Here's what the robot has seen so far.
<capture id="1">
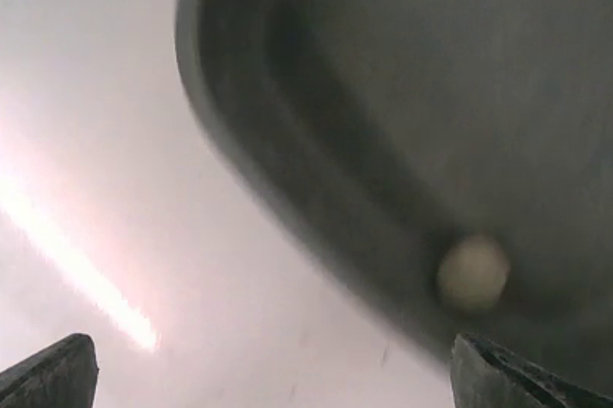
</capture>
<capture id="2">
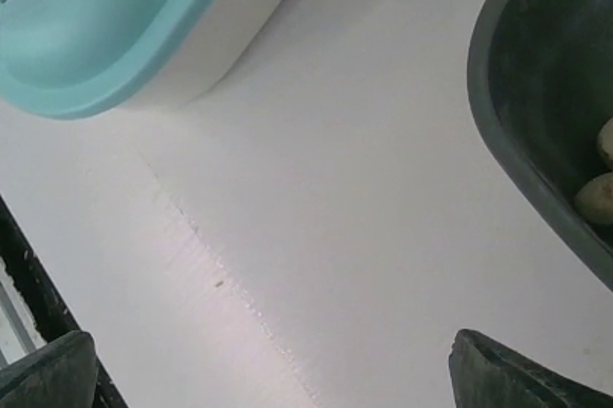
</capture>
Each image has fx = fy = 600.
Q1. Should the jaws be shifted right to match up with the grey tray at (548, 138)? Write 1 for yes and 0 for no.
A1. 1

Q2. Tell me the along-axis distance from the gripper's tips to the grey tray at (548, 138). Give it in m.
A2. 0.139 meters

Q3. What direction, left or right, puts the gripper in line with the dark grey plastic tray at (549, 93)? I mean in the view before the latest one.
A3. Right

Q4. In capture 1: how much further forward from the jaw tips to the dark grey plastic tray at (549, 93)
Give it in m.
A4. 0.140 meters

